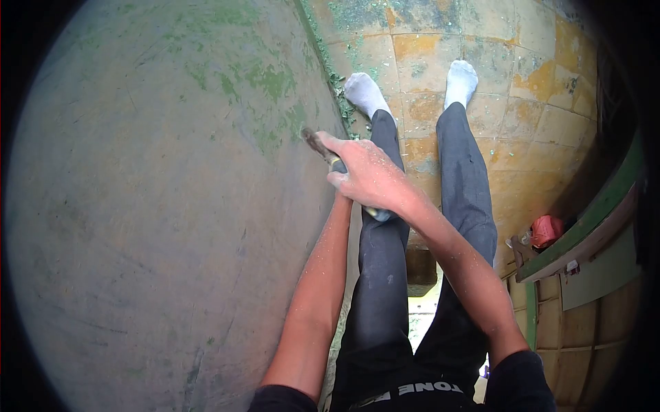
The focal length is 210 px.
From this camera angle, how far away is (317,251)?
319 mm

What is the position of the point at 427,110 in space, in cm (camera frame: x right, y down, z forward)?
(33.1, -35.4, 58.4)

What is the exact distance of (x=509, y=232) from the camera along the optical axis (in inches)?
47.19

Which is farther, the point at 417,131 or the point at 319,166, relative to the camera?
the point at 417,131

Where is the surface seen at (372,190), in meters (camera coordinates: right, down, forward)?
(0.050, -0.029, 0.230)

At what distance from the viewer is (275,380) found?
17.1 centimetres

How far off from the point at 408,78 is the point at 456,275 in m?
0.562

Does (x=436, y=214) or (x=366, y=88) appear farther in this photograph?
(x=366, y=88)

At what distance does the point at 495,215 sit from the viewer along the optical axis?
1065 millimetres

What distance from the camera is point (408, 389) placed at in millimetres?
152

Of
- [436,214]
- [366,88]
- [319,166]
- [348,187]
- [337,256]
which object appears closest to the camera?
[436,214]

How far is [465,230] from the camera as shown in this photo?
38.8 centimetres

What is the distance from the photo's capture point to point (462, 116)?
44.6cm

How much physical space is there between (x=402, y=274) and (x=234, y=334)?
380 mm

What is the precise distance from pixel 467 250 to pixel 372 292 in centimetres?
24.1

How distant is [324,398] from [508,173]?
1138mm

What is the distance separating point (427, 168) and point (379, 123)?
1.322 ft

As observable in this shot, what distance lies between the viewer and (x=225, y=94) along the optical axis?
0.169 meters

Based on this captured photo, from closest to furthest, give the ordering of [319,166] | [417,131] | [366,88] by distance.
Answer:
[319,166]
[366,88]
[417,131]

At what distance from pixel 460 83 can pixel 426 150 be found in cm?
33.6

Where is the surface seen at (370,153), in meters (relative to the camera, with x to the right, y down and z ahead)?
(0.050, -0.074, 0.239)

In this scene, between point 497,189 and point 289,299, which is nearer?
point 289,299

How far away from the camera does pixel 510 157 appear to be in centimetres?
63.4
